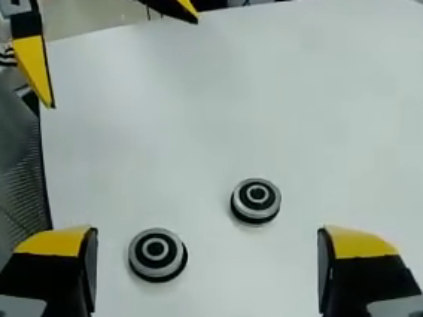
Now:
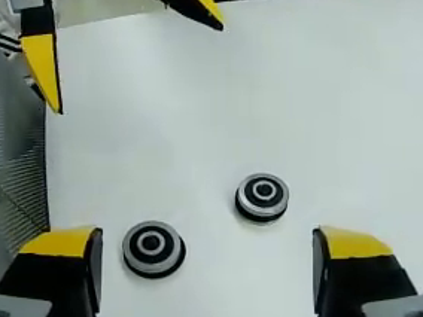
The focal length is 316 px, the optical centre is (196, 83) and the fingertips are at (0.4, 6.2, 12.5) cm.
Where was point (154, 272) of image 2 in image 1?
[159, 276]
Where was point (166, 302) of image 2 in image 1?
[169, 306]
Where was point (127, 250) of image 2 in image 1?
[132, 256]
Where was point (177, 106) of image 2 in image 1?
[167, 114]
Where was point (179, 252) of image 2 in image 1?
[182, 256]
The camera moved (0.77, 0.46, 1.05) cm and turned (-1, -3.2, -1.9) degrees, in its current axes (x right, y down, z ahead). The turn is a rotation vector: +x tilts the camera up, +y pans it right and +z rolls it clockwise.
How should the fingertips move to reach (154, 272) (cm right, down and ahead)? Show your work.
Same point in image 1: (159, 276)
Lens distortion: too large to triangulate
Estimated depth ≈ 18.4 cm
Right of the camera ≈ -2.8 cm
Down from the camera ≈ 12.8 cm
From the fingertips = (right, down, depth) - fingertips = (-2.8, 12.8, 18.4) - (0.4, 6.2, 12.5) = (-3.2, 6.6, 5.9) cm
Between the fingers? no
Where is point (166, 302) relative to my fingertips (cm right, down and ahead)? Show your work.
Same point in image 1: (169, 306)
Lens distortion: large, but it has little effect on this depth
With the camera's turn undone = (169, 306) rotated by (1, 3.2, 1.9) degrees = (180, 296)
Disparity in x = 180 - 166 = 14 px
Pixels from centre = 180 - 196 = -16 px
Depth = (focal length · move right - pixels from centre · move ahead) / disparity = (316 · 0.77 - (-16) · 1.05) / 14 = (243.32 - (-16.8)) / 14 = 260.12 / 14 = 18.6 cm
Right of the camera ≈ -2.2 cm
Down from the camera ≈ 15.8 cm
From the fingertips = (right, down, depth) - fingertips = (-2.2, 15.8, 18.6) - (0.4, 6.2, 12.5) = (-2.6, 9.6, 6.1) cm
Between the fingers? no
